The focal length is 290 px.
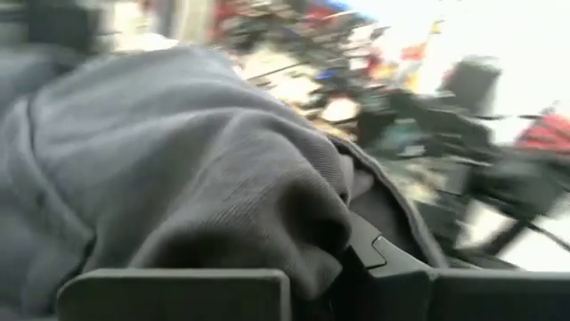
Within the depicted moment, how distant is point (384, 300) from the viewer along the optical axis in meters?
0.049

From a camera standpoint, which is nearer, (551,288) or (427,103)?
(551,288)

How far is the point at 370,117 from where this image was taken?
2.071ft

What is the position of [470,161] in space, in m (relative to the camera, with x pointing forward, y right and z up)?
(0.392, 0.252, 0.002)

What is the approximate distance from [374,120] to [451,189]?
271 mm

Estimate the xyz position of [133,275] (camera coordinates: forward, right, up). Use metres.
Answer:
(0.035, -0.019, -0.014)

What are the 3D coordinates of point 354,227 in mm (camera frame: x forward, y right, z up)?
(78, 18, -18)

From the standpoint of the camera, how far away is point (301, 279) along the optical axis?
0.062 m

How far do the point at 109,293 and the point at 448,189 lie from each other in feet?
1.434

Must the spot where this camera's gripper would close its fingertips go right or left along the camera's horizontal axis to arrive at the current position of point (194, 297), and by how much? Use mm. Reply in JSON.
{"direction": "left", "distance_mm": 21}

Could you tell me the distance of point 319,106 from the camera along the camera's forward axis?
1.823 m

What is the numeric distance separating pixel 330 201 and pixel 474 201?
0.393 meters

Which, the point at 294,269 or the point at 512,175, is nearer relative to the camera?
the point at 294,269

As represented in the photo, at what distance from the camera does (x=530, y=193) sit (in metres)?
0.335

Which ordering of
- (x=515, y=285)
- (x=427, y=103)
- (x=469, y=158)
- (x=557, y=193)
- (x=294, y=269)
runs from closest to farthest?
(x=515, y=285), (x=294, y=269), (x=557, y=193), (x=469, y=158), (x=427, y=103)

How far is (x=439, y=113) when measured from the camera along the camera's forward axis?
46.9cm

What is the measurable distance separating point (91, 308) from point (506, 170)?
429 mm

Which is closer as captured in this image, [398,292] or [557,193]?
[398,292]

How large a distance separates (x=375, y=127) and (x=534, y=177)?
0.329 m

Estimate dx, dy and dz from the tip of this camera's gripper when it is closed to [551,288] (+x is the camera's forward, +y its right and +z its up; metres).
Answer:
(-0.075, 0.022, 0.004)

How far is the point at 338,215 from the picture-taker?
0.071 meters

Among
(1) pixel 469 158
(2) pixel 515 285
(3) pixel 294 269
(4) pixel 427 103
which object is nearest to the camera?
(2) pixel 515 285

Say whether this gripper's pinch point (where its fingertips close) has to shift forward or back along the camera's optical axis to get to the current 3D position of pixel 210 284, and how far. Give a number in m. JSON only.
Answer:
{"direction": "back", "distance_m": 0.075}

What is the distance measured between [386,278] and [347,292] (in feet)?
0.065

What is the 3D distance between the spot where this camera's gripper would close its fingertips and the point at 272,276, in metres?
0.075

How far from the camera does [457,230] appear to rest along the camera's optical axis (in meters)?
0.381

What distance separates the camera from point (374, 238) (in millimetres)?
72
